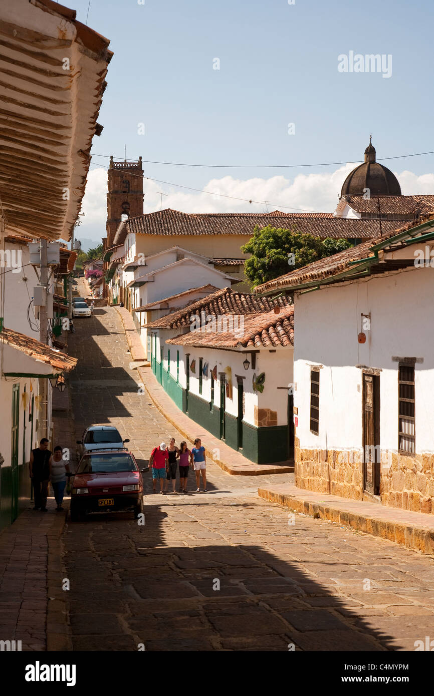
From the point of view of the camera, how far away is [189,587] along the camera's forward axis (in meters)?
7.47

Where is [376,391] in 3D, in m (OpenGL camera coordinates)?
(2.78, -0.76, -12.57)

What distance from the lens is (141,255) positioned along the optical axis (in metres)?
52.7

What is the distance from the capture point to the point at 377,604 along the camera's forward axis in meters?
6.62

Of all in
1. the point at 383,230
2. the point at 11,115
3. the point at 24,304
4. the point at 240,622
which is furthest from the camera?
the point at 383,230

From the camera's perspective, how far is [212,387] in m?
27.1

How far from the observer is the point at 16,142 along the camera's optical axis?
5.60 metres

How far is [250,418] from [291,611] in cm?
1548

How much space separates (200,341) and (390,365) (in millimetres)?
14481

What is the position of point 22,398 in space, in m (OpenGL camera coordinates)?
(-3.76, -0.98, -13.95)

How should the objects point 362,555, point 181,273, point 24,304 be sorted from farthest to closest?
point 181,273 > point 24,304 > point 362,555

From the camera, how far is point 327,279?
42.4ft

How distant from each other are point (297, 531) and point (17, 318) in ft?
41.4

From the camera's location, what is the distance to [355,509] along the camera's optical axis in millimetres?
11781

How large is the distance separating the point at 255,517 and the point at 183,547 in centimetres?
344

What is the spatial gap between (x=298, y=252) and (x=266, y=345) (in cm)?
2136

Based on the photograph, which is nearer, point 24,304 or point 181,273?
point 24,304

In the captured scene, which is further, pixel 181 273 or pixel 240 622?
pixel 181 273

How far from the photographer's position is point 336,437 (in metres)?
14.6

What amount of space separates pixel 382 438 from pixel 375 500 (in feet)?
4.27

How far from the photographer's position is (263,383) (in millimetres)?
20828

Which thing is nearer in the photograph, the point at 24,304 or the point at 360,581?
the point at 360,581

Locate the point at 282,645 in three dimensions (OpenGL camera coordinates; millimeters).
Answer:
(503, -2275, -5504)
